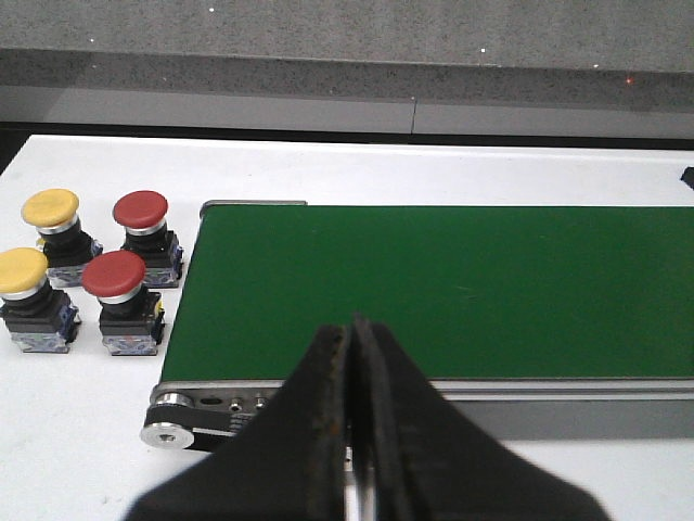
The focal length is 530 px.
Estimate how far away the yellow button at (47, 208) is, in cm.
36.3
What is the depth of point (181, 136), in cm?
58.7
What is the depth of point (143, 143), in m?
0.57
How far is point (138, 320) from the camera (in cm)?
35.8
